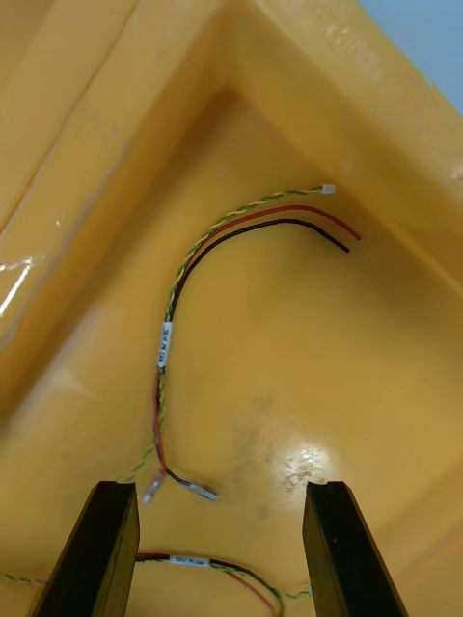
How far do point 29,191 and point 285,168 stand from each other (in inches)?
4.16

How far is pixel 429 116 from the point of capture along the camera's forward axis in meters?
0.10

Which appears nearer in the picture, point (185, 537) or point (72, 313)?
point (72, 313)

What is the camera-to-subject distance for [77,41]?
9.3 cm

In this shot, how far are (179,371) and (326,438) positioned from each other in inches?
3.53

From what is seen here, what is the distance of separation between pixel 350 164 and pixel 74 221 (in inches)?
3.99

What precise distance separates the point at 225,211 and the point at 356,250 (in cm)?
6.4

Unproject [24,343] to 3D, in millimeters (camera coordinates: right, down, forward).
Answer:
(-76, 14, 144)

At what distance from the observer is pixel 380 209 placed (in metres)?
0.16

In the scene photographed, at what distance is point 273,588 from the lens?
0.797 feet

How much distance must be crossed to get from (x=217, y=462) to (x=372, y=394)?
0.302 ft

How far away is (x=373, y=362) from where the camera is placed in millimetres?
196

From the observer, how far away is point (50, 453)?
0.20m

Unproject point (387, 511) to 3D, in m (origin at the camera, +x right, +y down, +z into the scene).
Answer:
(0.099, 0.123, 0.228)

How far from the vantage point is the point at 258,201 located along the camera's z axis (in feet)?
0.55

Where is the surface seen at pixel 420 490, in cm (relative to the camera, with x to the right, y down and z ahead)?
(11.7, 10.8, 22.4)

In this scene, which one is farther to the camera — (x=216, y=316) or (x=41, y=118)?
(x=216, y=316)

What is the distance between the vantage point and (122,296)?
17.9 cm

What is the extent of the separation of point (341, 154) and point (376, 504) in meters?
0.20

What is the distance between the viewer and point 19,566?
0.23 m

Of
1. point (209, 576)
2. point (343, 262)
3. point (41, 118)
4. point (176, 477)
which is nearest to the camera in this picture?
point (41, 118)

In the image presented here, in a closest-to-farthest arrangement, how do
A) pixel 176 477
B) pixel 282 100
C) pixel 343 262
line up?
pixel 282 100 → pixel 343 262 → pixel 176 477

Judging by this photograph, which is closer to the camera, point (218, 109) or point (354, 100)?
point (354, 100)
